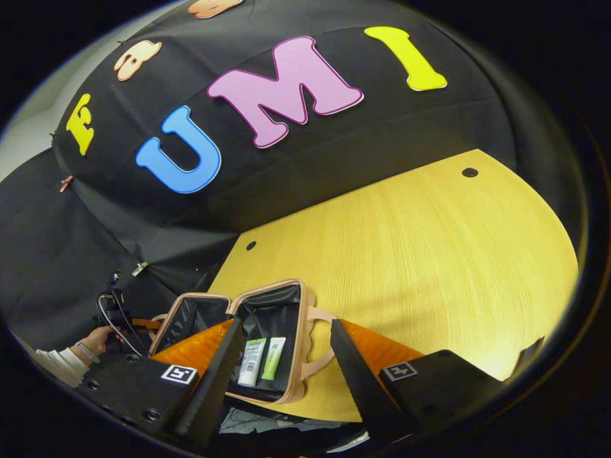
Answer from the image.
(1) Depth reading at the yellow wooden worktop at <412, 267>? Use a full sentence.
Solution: The camera is separated from the yellow wooden worktop at <412, 267> by 392mm.
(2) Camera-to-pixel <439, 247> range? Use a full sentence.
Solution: The estimated depth of pixel <439, 247> from the camera is 386mm.
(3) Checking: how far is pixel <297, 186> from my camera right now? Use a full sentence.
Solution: The picture puts pixel <297, 186> at a depth of 703mm.
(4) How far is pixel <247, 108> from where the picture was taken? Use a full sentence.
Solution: In camera coordinates, pixel <247, 108> has a depth of 478mm.
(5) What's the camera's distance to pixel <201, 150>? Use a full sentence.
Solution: Pixel <201, 150> has a depth from the camera of 569mm.
